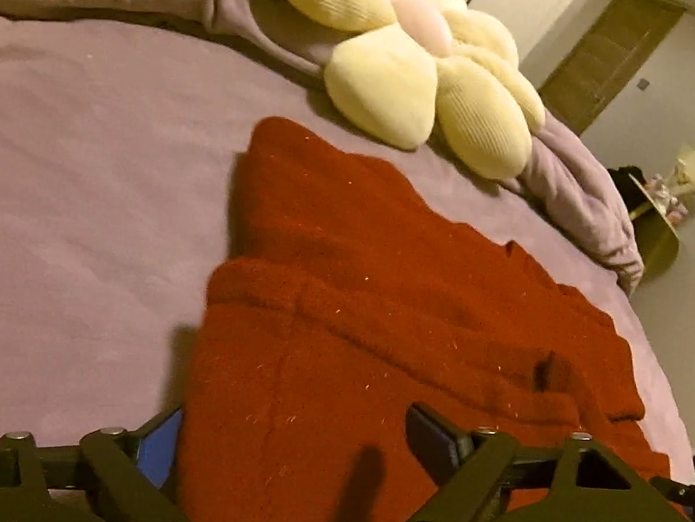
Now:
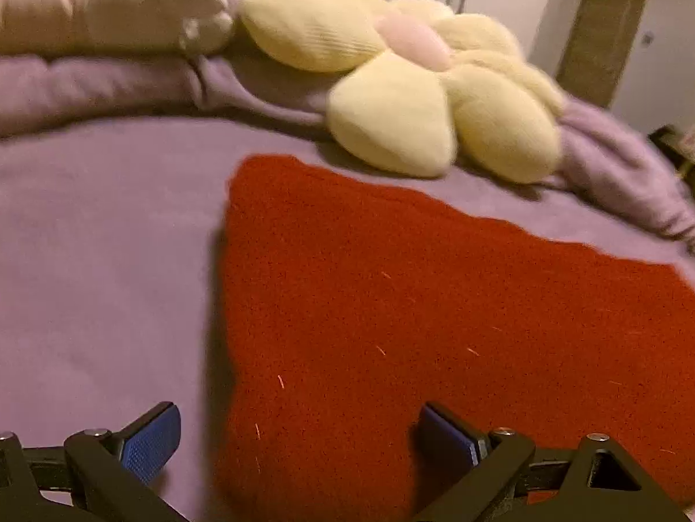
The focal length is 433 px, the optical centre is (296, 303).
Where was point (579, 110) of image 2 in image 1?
[552, 127]
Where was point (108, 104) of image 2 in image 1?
[122, 6]
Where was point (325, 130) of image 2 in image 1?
[319, 81]
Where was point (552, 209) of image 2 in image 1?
[506, 208]
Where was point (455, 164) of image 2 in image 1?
[427, 142]
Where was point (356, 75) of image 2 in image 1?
[362, 40]
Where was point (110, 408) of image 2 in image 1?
[103, 288]
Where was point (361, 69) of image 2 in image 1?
[367, 35]
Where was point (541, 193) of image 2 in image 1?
[500, 191]
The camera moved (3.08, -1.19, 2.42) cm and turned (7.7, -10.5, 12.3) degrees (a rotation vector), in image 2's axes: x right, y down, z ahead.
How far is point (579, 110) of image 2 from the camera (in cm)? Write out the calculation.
In image 1: (552, 127)
Lens distortion: too large to triangulate
Depth by eye ≈ 58.8 cm
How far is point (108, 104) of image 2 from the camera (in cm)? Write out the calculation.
In image 1: (122, 6)
Lens distortion: too large to triangulate
Depth by eye ≈ 41.6 cm
